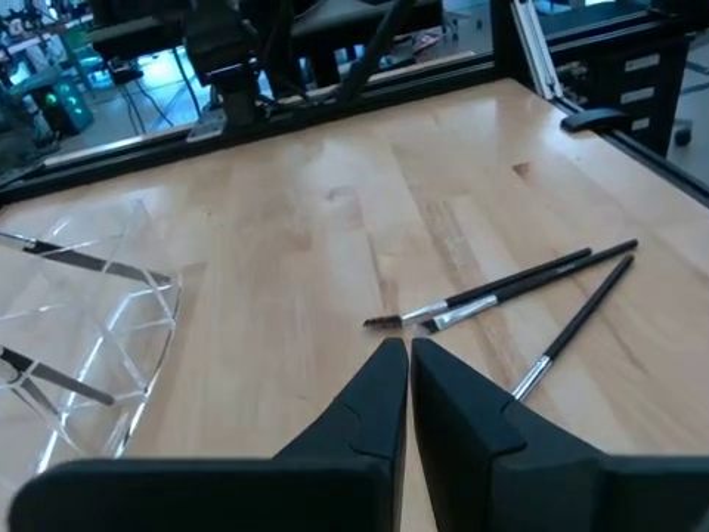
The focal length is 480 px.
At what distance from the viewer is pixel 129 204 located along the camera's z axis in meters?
0.570

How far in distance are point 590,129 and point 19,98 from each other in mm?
4591

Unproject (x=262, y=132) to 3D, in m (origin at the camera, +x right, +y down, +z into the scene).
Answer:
(-0.124, -0.180, 0.649)

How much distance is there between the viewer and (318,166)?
0.539m

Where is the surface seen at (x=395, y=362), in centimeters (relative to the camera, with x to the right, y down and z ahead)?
(0.8, 1.8, 9.0)

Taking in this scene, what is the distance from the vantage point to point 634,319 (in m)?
0.268

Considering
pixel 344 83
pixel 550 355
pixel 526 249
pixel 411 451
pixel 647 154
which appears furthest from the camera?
pixel 344 83

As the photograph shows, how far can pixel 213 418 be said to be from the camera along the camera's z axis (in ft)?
0.908

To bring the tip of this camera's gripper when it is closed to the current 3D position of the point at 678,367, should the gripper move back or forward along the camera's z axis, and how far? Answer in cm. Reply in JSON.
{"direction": "forward", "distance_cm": 12.8}

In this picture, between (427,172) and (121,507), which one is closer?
(121,507)

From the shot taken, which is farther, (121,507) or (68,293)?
(68,293)

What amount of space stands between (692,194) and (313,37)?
2.516 ft

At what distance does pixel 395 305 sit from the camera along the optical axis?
322 millimetres

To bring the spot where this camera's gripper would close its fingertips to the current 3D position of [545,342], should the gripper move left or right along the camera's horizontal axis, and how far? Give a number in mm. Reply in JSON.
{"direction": "right", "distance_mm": 97}

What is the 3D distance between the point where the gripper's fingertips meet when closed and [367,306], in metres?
0.218

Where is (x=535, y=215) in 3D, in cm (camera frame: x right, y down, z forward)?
(14.1, -4.0, 37.2)

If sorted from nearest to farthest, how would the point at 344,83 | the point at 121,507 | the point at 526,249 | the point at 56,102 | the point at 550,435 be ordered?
the point at 121,507 < the point at 550,435 < the point at 526,249 < the point at 344,83 < the point at 56,102

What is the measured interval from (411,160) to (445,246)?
0.165 meters

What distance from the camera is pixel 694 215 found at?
33.0 cm

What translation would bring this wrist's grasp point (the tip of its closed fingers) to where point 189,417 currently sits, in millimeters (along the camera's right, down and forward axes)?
(-108, 69, 172)

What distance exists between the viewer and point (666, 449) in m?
0.207

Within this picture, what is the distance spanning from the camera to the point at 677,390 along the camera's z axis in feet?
0.749

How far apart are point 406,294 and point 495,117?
12.21 inches

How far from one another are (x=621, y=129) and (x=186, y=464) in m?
0.525

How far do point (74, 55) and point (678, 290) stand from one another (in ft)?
17.139

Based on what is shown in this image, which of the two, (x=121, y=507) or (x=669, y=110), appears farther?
(x=669, y=110)

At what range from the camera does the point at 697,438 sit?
20.8 cm
